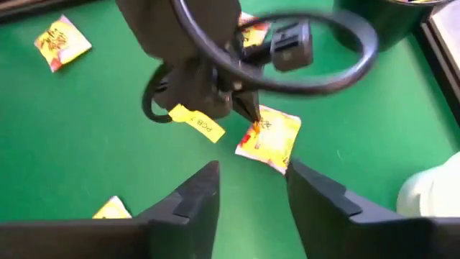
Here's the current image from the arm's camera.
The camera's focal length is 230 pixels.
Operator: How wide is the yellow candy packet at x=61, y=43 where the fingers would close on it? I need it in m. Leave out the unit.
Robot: 0.074
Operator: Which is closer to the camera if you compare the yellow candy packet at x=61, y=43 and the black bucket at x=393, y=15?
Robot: black bucket
